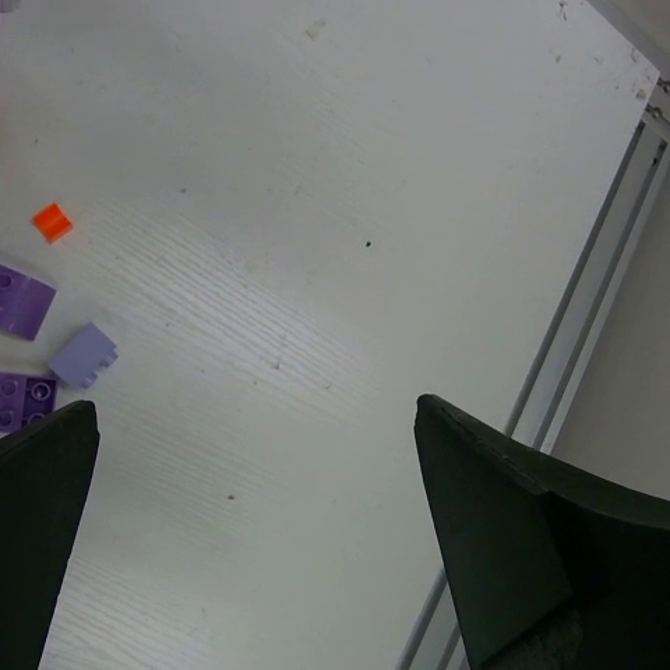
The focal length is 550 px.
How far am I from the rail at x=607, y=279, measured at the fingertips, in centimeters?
43.1
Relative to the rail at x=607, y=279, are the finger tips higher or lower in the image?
lower
